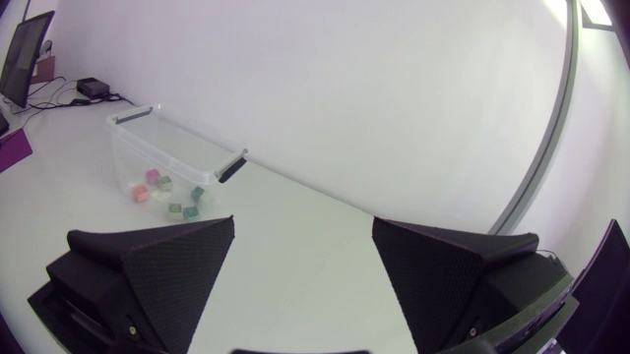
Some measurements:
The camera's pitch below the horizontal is 25 deg.
